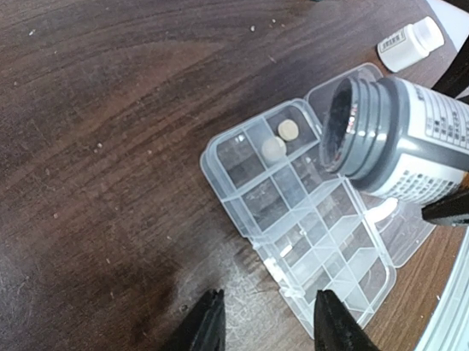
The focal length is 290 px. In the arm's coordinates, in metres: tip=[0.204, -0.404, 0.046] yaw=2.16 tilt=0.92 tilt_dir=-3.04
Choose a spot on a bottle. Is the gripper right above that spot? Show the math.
Bottle: at (407, 142)
Going straight down, the gripper lands at: (230, 292)
Gap right in the image ≈ 0.030 m
Gap up in the image ≈ 0.054 m
Image right, in the arm's axes = (cos(yaw), sin(yaw)) = (cos(2.16), sin(2.16)) = (-0.556, 0.831)
Image up, in the arm's axes = (-sin(yaw), cos(yaw)) = (-0.831, -0.556)
Move = gap right × image right + gap up × image up = 0.030 × (-0.556, 0.831) + 0.054 × (-0.831, -0.556) = (-0.062, -0.005) m
Target = tip + move = (0.204, -0.404) + (-0.062, -0.005) = (0.142, -0.409) m
Length of the move = √((-0.062)² + (-0.005)²) = 0.062 m
Lined up (within 0.02 m)? 0.062 ≥ 0.02, so no
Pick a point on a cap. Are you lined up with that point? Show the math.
Cap: at (427, 32)
Going straight down, the gripper lands at: (230, 292)
Gap right in the image ≈ 0.143 m
Gap up in the image ≈ 0.188 m
Image right, in the arm's axes = (cos(yaw), sin(yaw)) = (cos(2.16), sin(2.16)) = (-0.556, 0.831)
Image up, in the arm's axes = (-sin(yaw), cos(yaw)) = (-0.831, -0.556)
Move = gap right × image right + gap up × image up = 0.143 × (-0.556, 0.831) + 0.188 × (-0.831, -0.556) = (-0.236, 0.014) m
Target = tip + move = (0.204, -0.404) + (-0.236, 0.014) = (-0.032, -0.390) m
Length of the move = √((-0.236)² + 0.014²) = 0.236 m
Lined up (within 0.02 m)? 0.236 ≥ 0.02, so no
